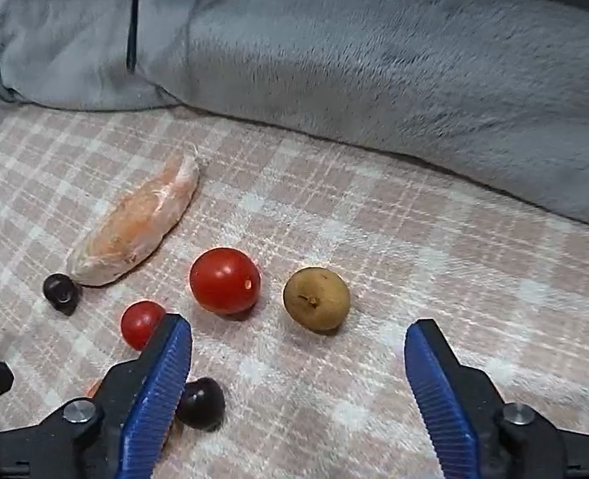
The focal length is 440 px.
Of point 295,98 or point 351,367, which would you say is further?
point 295,98

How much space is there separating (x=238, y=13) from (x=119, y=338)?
0.183 metres

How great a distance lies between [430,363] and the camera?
97 millimetres

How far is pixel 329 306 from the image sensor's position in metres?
0.174

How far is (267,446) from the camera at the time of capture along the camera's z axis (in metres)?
0.178

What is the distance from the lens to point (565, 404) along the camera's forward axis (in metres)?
0.148

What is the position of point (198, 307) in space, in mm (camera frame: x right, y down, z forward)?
(-48, 34, 217)

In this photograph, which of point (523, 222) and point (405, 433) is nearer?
point (405, 433)

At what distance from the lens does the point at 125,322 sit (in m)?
0.202

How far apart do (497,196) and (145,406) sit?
179mm

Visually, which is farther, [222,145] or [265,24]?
[222,145]

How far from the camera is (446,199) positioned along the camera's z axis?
0.203m

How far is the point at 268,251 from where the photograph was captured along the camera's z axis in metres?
0.219

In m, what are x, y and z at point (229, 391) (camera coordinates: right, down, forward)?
(-0.030, 0.070, 0.194)

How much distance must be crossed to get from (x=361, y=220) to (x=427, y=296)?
0.049 m

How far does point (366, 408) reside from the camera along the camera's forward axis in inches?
6.84

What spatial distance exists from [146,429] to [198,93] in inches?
8.48
